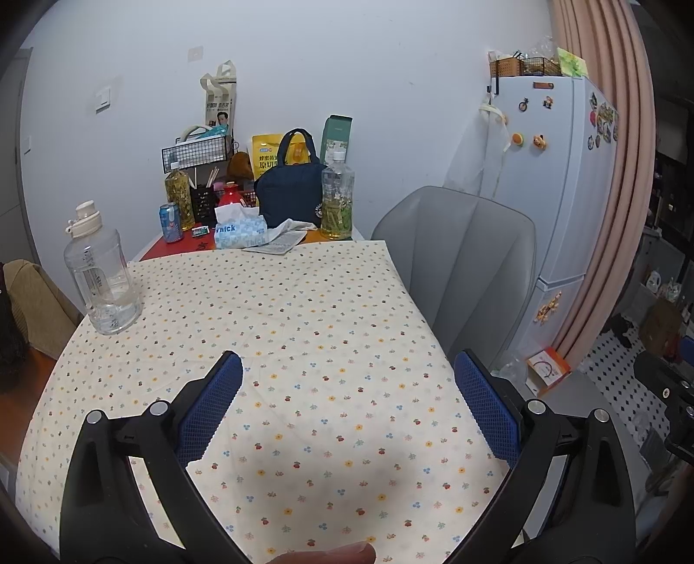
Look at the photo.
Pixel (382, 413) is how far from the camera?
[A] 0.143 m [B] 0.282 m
B

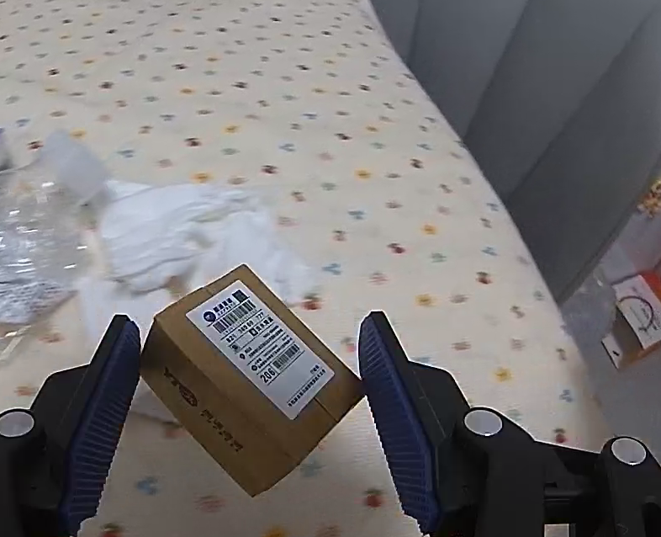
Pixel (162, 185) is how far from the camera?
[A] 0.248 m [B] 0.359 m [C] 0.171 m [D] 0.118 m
A

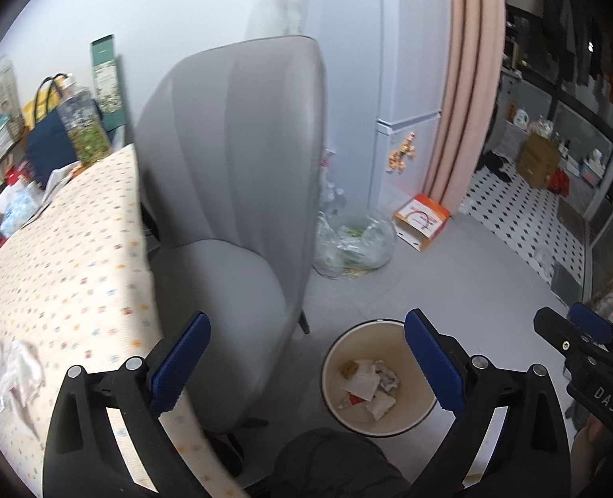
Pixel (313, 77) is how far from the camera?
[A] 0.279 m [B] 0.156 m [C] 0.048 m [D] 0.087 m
A

